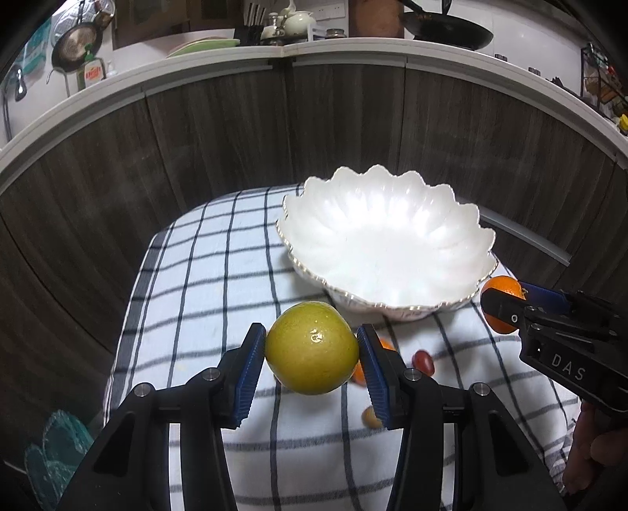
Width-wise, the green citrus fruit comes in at 4.0 cm.
